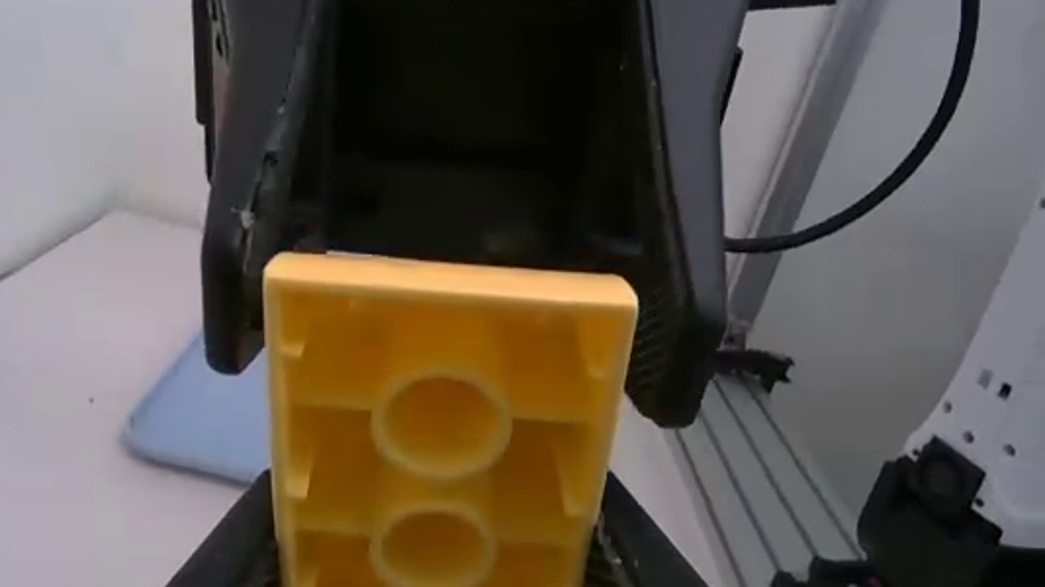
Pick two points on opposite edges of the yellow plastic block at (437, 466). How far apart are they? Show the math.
Actual span ≈ 3.2 cm
Endpoints: (273, 458), (604, 475)
Span in pixels = √((604 − 273)² + (475 − 458)²) = 331 px
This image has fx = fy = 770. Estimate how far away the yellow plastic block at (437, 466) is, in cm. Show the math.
Distance = focal length × actual span ÷ span in pixels = 770 × 3.2 ÷ 331 = 7.4 cm
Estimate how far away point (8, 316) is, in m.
0.679
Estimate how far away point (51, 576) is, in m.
0.438
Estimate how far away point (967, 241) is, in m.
0.912
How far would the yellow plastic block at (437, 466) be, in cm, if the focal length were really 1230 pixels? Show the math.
Distance = focal length × actual span ÷ span in pixels = 1230 × 3.2 ÷ 331 = 11.9 cm
